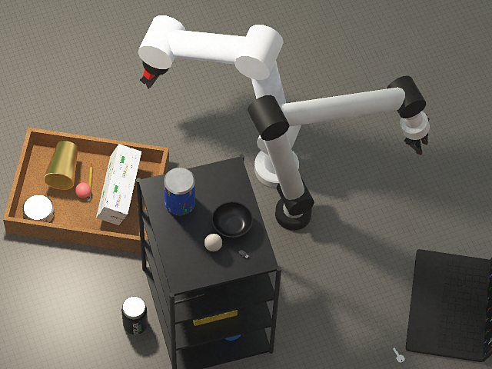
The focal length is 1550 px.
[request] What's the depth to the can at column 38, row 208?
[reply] 424 cm
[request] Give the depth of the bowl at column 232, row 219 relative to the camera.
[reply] 373 cm
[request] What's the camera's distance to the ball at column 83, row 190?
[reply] 426 cm
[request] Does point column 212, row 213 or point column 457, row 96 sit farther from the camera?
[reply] Point column 457, row 96
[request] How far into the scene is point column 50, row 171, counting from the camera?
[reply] 422 cm
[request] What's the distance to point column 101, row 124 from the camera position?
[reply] 443 cm
